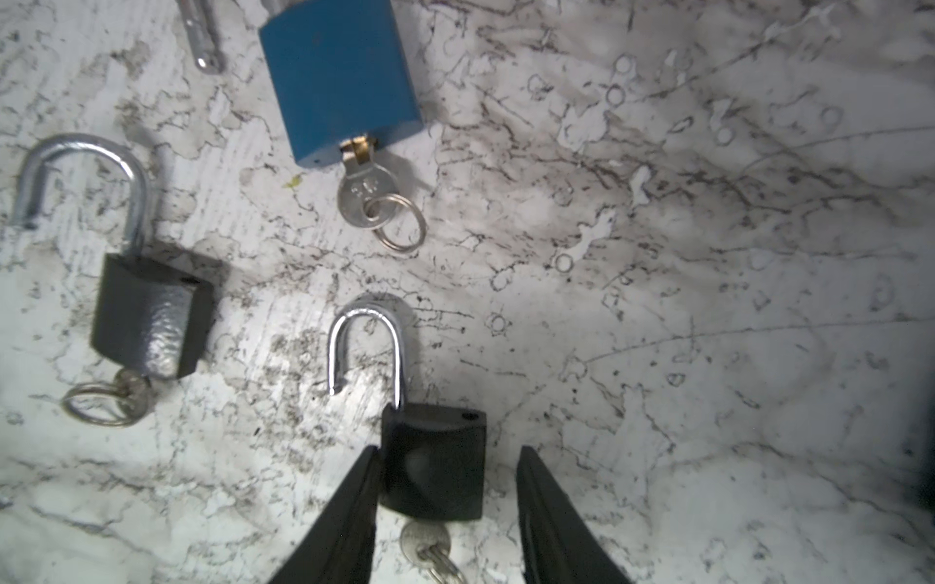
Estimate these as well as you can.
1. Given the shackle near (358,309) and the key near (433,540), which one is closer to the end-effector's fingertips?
The key.
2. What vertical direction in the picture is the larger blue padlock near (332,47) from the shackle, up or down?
Up.
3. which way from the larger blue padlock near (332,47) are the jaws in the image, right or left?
Right.
